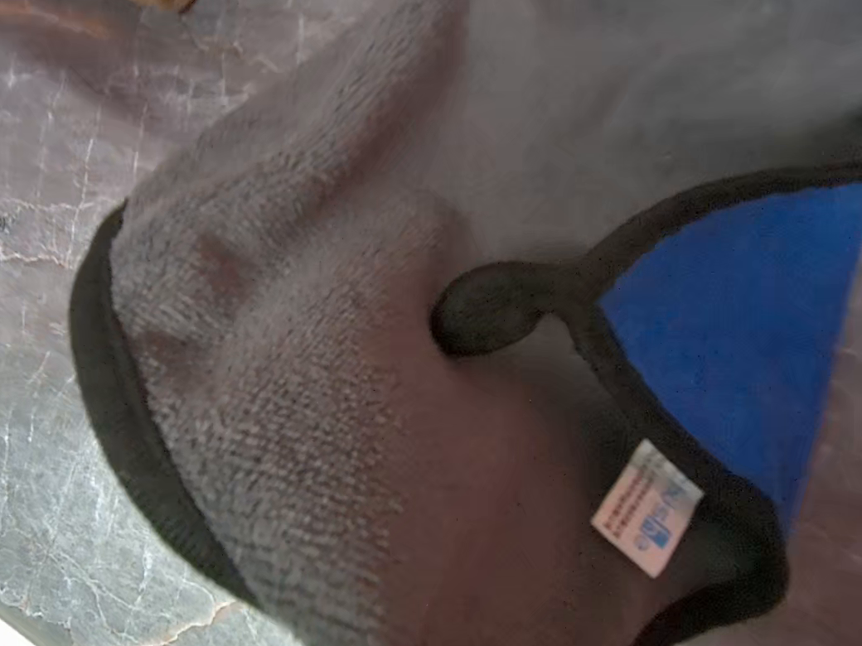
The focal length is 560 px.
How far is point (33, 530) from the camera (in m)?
0.202
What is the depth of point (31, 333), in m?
0.205
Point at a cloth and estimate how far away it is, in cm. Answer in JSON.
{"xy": [823, 33], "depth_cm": 17.8}
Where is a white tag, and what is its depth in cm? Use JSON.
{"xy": [646, 509], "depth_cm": 17.3}
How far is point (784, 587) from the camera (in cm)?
17.0
